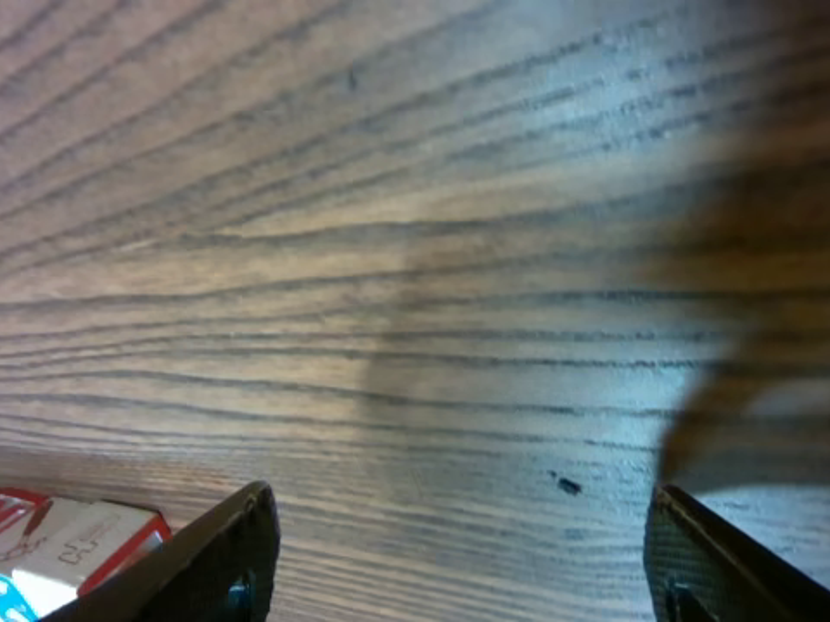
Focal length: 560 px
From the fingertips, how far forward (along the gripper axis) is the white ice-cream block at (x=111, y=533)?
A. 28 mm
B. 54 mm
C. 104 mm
B
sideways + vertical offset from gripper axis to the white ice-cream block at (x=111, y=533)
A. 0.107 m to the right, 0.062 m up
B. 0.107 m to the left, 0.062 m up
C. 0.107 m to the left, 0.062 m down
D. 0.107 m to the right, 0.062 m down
C
